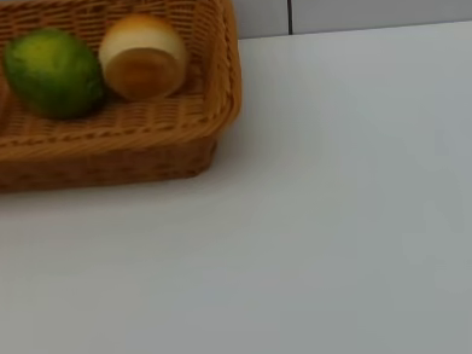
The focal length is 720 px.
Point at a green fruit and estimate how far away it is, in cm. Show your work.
Position in the image: (53, 71)
Edge pixels: (36, 30), (72, 117)
Apparent size = √((72 − 36)² + (117 − 30)²) = 94 px
Actual size ≈ 7.0 cm
Distance = focal length × actual size / apparent size = 720 × 7.0 / 94 = 53.6 cm
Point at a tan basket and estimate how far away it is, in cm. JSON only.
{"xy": [161, 140], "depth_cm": 48.7}
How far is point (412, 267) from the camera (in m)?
0.47
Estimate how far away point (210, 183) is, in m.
0.54
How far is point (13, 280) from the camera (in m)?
0.49
